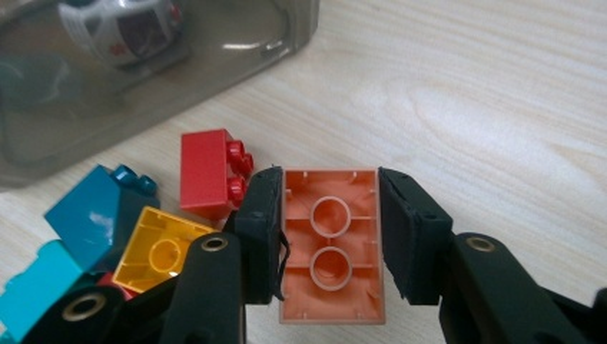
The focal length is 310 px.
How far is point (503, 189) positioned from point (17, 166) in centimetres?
22.8

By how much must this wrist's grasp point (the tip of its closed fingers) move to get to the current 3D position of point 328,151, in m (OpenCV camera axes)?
(0.004, -0.017, 0.041)

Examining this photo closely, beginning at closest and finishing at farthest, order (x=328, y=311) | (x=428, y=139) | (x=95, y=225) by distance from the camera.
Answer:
(x=328, y=311) → (x=95, y=225) → (x=428, y=139)

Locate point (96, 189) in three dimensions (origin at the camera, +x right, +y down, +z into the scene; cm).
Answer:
(-8.3, 0.7, 12.4)

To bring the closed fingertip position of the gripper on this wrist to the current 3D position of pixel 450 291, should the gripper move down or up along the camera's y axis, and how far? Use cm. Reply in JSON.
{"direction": "down", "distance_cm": 2.0}

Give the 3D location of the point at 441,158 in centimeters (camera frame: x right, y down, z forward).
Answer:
(6.6, -0.6, 14.7)

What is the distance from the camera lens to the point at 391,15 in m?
0.172

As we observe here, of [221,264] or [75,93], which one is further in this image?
[75,93]

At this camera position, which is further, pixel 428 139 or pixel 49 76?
pixel 49 76

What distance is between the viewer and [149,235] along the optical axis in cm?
13.1

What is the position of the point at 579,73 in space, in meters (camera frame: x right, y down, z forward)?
(0.137, -0.048, 0.153)

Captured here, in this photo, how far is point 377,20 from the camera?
17.2 centimetres

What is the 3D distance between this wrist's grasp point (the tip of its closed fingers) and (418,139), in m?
0.065

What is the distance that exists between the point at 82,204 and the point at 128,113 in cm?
5.9

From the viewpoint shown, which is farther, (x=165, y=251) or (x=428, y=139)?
(x=428, y=139)

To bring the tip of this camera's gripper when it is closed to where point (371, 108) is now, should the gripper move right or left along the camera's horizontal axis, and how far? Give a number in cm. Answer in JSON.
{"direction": "right", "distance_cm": 2.6}

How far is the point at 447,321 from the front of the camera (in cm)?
6.9

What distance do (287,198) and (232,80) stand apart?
0.317ft

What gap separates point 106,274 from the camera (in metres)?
0.126

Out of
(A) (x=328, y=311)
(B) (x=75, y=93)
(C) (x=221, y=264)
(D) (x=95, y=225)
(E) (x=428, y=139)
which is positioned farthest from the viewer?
(B) (x=75, y=93)

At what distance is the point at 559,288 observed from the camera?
0.418ft

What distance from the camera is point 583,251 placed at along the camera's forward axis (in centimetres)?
13.1

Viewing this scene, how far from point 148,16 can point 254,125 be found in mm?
73

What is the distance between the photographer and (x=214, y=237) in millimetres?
71

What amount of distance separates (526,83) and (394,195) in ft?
0.401

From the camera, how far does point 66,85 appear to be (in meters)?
0.176
